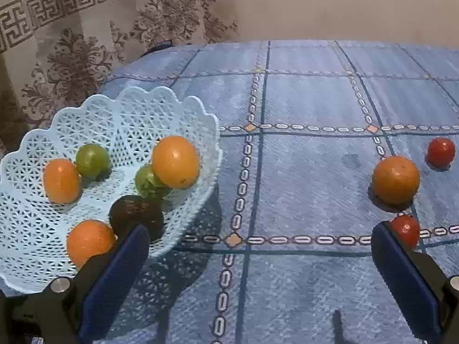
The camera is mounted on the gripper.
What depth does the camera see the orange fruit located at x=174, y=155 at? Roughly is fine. 20 cm.
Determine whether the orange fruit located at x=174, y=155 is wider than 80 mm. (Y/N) N.
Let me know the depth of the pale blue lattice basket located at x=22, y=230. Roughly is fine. 17 cm.
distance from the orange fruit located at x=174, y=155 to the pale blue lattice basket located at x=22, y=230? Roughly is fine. 15 cm.
